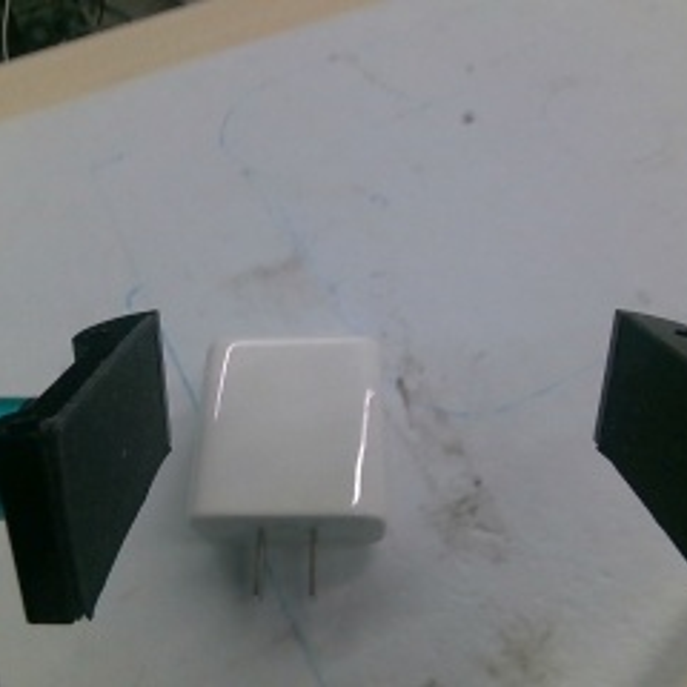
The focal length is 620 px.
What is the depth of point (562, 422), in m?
0.180
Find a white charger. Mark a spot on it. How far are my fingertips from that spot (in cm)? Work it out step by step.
Where the fingertips would meet: pixel (382, 384), depth ≈ 11.4 cm
White charger: pixel (290, 436), depth ≈ 15.5 cm
Ahead = object depth − fingertip depth = 15.5 − 11.4 = 4.1 cm
Right of the fingertips ≈ -1.9 cm
Down from the fingertips ≈ 1.6 cm
Straight-line distance = √(ahead² + right² + down²) = √(4.1² + (-1.9)² + 1.6²) = 4.8 cm
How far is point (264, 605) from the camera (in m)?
0.157
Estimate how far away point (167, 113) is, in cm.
26.0
